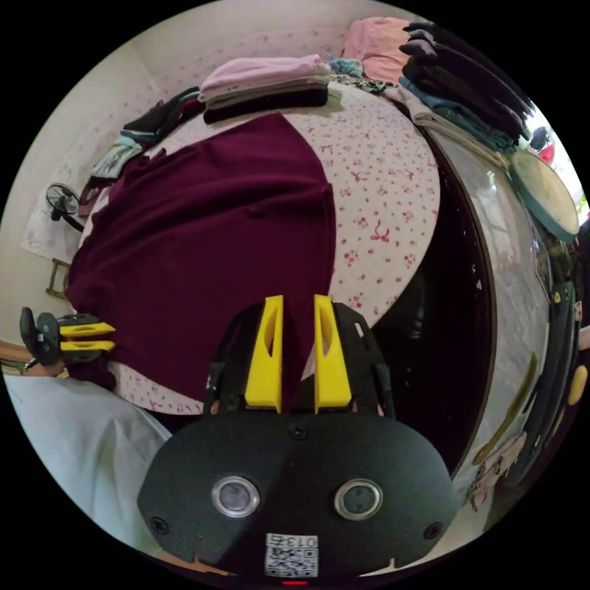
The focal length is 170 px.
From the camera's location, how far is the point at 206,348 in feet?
0.618

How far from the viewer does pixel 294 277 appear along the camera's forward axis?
191mm

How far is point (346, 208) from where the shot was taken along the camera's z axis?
0.679ft

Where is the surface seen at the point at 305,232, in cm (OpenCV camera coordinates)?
(1.1, -8.2, 20.1)

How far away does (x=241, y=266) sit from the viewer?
201mm

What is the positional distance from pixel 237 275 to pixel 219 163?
0.816 feet

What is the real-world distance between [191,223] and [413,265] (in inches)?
12.63

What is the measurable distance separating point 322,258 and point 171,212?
269mm

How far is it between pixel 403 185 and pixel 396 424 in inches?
12.03

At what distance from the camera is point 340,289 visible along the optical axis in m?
0.189

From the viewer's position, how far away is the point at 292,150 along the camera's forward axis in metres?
0.232

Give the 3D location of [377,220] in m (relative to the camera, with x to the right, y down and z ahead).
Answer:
(0.108, -0.105, 0.199)

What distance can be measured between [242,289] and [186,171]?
12.58 inches

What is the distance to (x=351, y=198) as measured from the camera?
0.209 meters

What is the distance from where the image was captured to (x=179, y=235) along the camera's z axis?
220mm

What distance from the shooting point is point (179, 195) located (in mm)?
239

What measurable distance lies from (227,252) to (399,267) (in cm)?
21.6

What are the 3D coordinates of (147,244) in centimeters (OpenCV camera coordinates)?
(-26.0, -9.7, 22.6)
